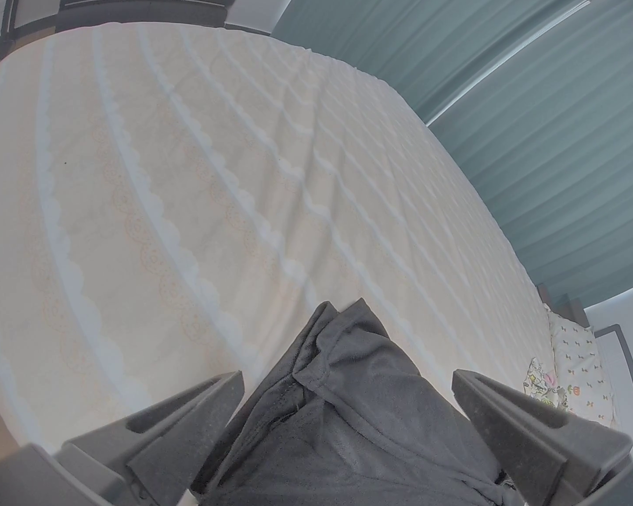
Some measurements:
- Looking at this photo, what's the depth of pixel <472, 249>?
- 515 mm
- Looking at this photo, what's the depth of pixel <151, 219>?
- 159 mm
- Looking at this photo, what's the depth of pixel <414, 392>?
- 199 mm
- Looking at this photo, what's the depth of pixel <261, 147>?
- 261 mm
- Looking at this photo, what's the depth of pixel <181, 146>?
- 202 mm
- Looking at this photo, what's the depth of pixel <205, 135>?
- 224 mm
